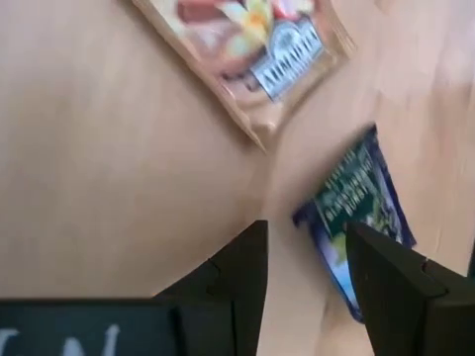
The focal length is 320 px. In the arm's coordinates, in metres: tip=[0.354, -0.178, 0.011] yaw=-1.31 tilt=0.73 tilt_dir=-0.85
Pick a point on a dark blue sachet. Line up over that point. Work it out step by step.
Dark blue sachet: pixel (357, 214)
Going straight down, the gripper lands at: (284, 230)
Error right in the image ≈ 0.032 m
Error up in the image ≈ 0.005 m
Image right, in the arm's axes = (cos(yaw), sin(yaw)) = (cos(-1.31), sin(-1.31)) = (0.258, -0.966)
Image up, in the arm's axes = (-sin(yaw), cos(yaw)) = (0.966, 0.258)
Move = error right × image right + error up × image up = 0.032 × (0.258, -0.966) + 0.005 × (0.966, 0.258) = (0.013, -0.030) m
New position = tip + move = (0.354, -0.178) + (0.013, -0.030) = (0.367, -0.208) m
Distance to move = √(0.013² + (-0.030)²) = 0.033 m
Lined up already (within 0.02 m)? 0.033 ≥ 0.02, so no
